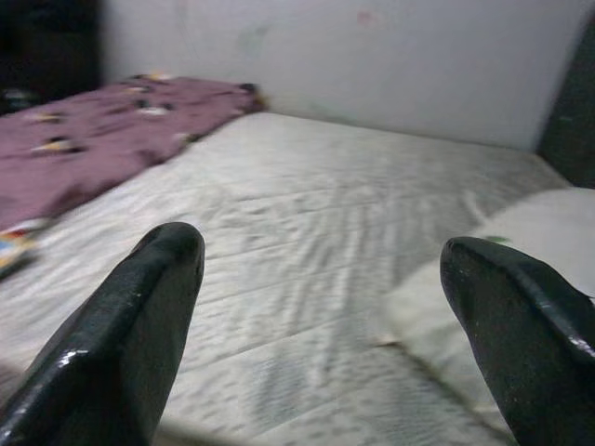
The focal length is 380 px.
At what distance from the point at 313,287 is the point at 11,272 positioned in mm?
431

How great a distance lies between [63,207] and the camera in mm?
686

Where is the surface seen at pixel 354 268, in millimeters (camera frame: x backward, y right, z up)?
(-622, 90, -77)

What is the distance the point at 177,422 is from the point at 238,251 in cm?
30.8

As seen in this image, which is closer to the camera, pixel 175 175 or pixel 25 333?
pixel 25 333

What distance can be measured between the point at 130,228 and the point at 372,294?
432 millimetres

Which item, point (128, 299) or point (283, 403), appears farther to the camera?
point (283, 403)

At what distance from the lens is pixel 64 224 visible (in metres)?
0.657

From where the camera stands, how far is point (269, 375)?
0.420 m

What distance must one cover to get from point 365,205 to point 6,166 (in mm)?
789

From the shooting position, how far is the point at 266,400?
39.3cm

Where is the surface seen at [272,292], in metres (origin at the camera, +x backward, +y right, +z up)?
(-0.547, -0.040, -0.101)

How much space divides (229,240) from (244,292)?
0.147 m

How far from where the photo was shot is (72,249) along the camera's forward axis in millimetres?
592

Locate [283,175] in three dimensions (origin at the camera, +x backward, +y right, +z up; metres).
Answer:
(-0.953, -0.043, 0.120)

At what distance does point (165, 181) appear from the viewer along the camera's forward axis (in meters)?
0.854

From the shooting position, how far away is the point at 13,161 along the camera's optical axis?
2.772 feet

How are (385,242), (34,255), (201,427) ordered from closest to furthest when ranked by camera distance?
(201,427) < (34,255) < (385,242)

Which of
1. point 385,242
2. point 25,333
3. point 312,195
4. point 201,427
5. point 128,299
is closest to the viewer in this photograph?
point 128,299

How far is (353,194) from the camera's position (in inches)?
34.84

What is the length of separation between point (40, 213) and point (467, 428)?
70.1 cm

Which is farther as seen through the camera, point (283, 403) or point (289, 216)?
point (289, 216)

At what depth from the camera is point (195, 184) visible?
2.800ft
